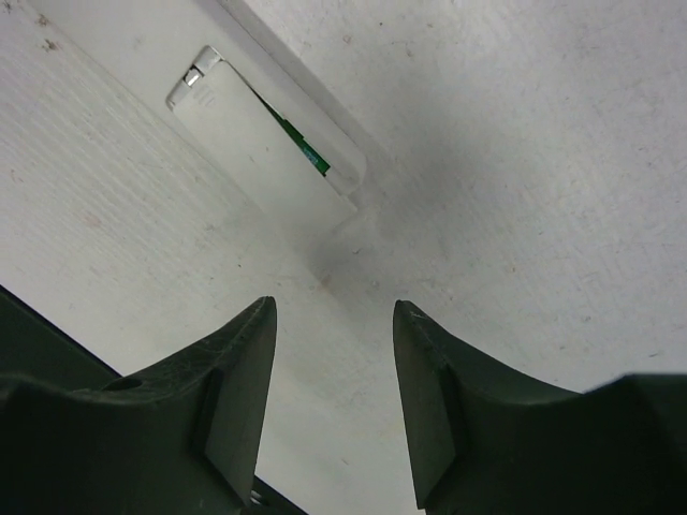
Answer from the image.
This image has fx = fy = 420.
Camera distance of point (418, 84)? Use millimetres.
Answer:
138
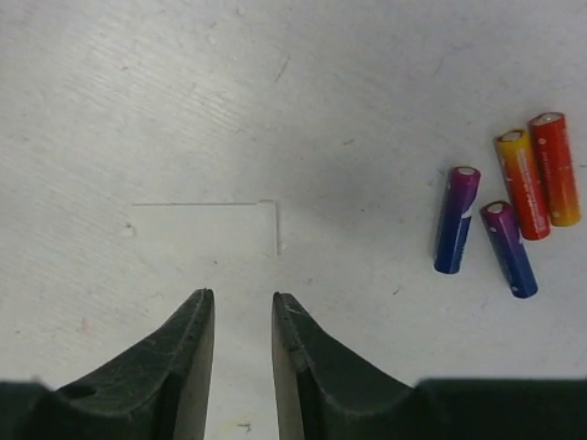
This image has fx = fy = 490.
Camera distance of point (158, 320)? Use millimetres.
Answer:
229
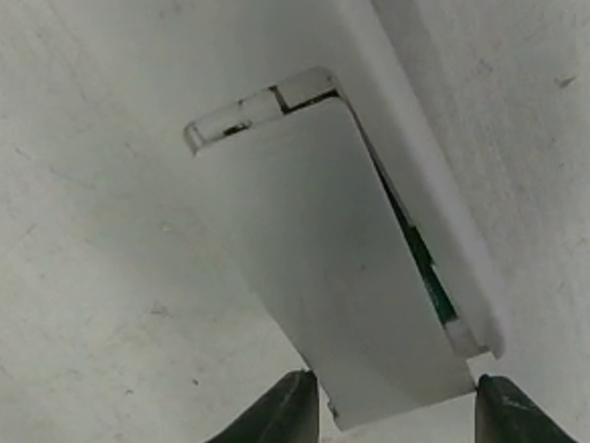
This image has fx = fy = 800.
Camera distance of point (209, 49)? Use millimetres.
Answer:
109
